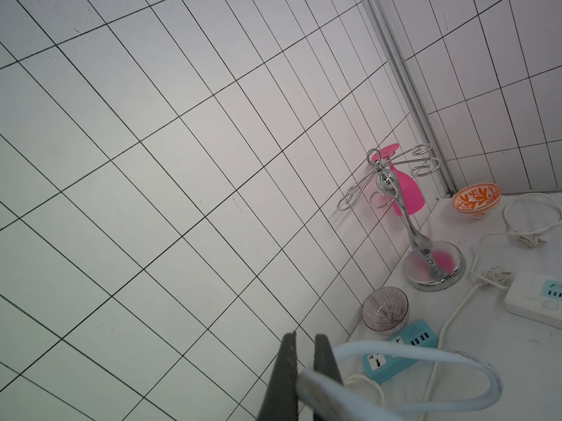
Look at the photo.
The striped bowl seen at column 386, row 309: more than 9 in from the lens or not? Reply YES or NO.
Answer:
YES.
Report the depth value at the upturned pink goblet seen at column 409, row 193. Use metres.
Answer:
Looks like 0.574 m.
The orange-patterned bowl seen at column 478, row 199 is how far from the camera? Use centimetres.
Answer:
Roughly 61.6 cm.
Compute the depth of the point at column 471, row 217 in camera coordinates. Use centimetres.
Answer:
The depth is 61.4 cm.
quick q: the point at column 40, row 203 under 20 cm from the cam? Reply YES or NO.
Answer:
NO.
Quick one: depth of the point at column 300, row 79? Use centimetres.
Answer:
Maybe 55.8 cm.
